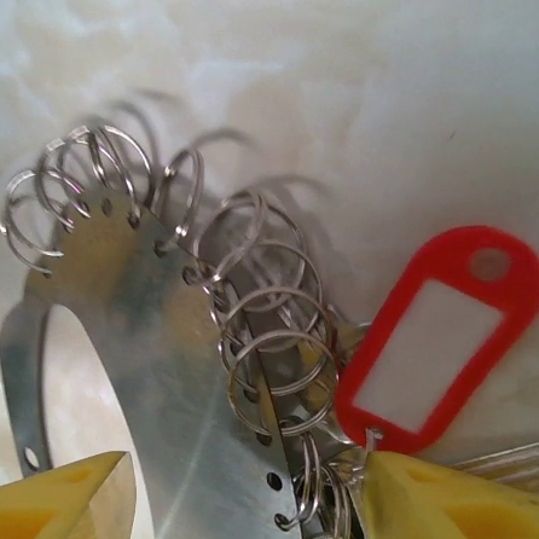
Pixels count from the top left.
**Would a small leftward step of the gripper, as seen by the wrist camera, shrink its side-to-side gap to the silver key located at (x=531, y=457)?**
No

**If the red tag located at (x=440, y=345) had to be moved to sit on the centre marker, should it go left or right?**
Left

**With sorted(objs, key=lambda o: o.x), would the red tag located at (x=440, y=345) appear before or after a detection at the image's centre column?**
After

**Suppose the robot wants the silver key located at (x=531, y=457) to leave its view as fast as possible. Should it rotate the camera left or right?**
Left

